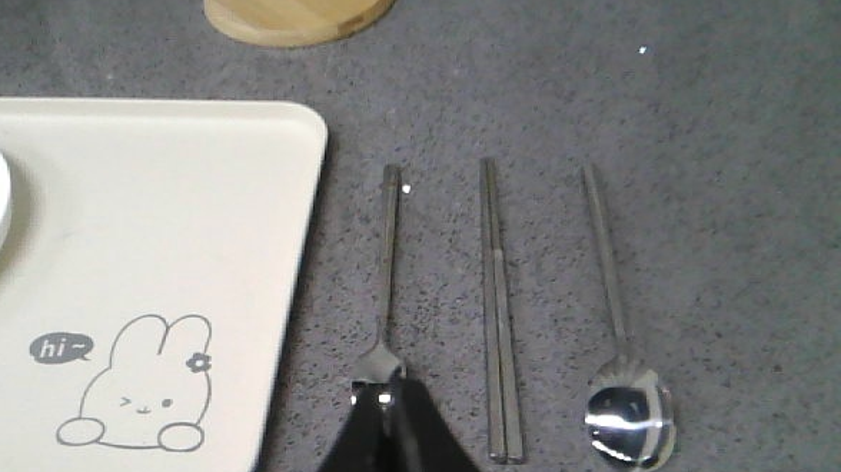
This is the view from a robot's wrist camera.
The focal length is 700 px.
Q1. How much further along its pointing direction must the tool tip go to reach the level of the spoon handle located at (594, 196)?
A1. about 27.8 centimeters

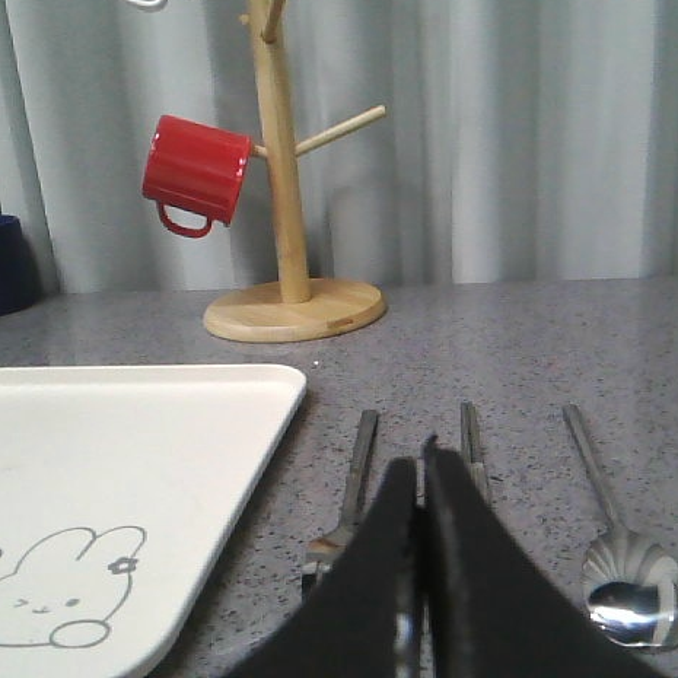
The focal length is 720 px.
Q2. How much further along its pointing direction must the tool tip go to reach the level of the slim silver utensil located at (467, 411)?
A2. about 26.8 centimeters

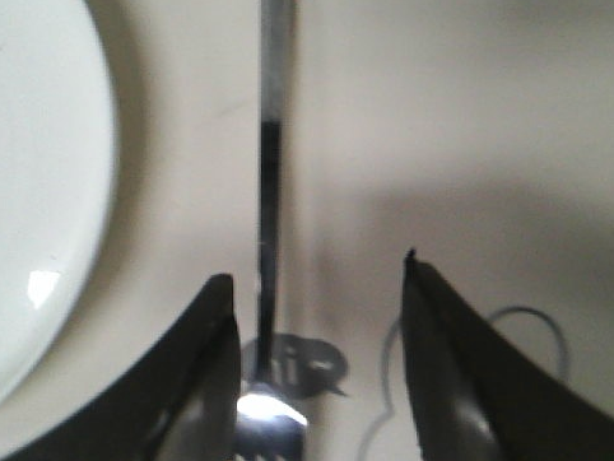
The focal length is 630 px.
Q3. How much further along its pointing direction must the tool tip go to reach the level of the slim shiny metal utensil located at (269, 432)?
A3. about 3.3 centimeters

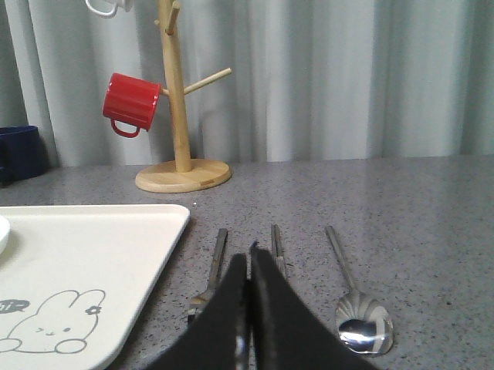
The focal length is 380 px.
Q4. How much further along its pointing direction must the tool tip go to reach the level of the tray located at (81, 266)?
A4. about 20.5 centimeters

